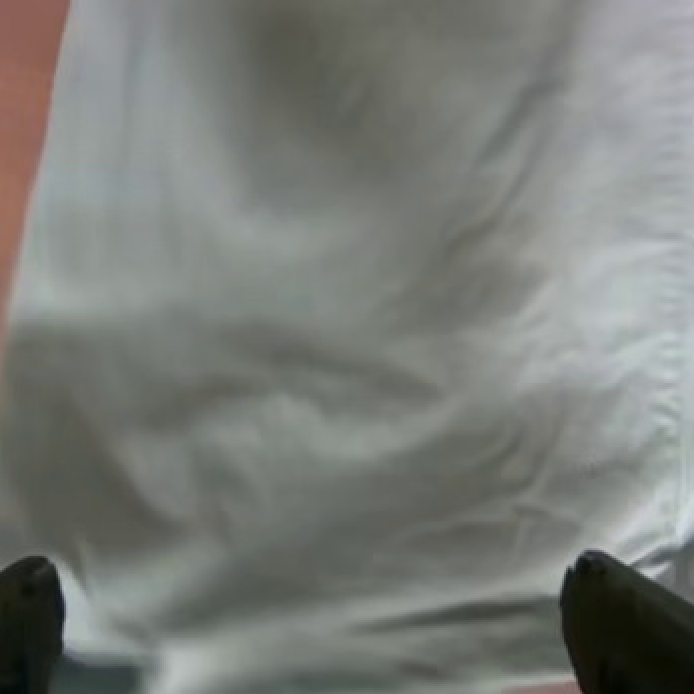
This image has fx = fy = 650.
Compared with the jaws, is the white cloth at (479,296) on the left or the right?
right
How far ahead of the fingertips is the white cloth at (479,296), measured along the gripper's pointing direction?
191 mm
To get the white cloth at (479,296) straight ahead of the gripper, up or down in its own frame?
down
